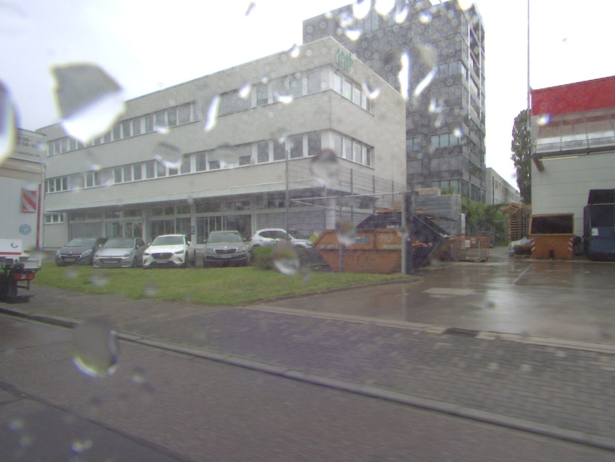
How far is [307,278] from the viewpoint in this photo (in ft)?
37.3

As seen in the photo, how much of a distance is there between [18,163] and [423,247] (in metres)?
12.2

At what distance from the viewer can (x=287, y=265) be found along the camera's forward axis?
13815mm

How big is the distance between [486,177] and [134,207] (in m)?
67.6

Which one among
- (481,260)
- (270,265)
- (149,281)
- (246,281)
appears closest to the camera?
(246,281)

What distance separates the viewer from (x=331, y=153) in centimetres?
2350

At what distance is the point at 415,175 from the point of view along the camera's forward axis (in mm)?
61021

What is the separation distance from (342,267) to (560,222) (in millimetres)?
13536

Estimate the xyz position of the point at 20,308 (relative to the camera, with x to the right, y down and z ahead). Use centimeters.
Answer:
(-651, 169, 915)

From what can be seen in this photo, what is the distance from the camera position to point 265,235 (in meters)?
21.5

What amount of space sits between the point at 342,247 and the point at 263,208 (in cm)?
1429

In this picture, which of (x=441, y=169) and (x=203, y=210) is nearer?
(x=203, y=210)

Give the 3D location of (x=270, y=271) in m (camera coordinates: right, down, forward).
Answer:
(-1.32, 1.40, 14.06)

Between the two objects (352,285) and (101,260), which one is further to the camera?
(101,260)

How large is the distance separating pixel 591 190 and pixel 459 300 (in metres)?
17.3

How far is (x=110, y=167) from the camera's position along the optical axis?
3583 cm

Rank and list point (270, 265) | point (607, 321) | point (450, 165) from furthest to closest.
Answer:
1. point (450, 165)
2. point (270, 265)
3. point (607, 321)

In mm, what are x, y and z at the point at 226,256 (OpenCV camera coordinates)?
(-3294, 1008, 16162)

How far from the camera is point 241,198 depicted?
2675 cm

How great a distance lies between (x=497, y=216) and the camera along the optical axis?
4843cm

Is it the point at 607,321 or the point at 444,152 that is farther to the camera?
the point at 444,152

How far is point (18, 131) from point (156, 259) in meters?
8.77

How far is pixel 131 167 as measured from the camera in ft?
117
